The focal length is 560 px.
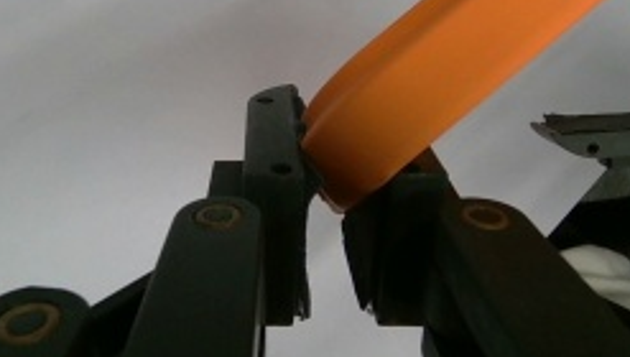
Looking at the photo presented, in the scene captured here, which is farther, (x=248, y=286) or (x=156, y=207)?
(x=156, y=207)

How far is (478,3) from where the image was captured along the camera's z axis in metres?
0.079

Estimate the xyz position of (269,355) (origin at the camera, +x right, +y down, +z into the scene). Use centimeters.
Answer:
(-2.0, 7.4, 23.7)

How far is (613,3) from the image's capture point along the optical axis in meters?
0.329

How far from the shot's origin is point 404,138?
8.5 centimetres

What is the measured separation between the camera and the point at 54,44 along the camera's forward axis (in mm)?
193

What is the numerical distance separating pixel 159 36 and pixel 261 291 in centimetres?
16.4

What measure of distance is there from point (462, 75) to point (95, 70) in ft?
0.521

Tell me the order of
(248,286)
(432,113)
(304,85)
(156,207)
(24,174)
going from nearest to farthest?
1. (248,286)
2. (432,113)
3. (24,174)
4. (156,207)
5. (304,85)

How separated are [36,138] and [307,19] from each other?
0.120 metres

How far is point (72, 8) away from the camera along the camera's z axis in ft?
0.640

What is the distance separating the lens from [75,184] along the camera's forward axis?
199mm

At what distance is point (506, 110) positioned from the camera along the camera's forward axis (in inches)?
11.54

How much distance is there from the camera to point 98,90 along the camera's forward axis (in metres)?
0.201

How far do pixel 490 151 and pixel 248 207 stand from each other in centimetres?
23.3

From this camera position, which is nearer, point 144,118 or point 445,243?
point 445,243

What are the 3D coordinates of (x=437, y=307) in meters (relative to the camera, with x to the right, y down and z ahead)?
(0.018, 0.019, 0.086)

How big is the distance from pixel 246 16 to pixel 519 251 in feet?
0.590

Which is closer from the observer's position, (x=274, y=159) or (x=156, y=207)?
(x=274, y=159)

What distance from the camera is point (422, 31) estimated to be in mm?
81

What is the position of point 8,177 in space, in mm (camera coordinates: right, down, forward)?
(-107, 0, 189)

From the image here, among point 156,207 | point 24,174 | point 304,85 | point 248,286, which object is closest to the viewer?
point 248,286

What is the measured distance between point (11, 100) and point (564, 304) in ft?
0.616
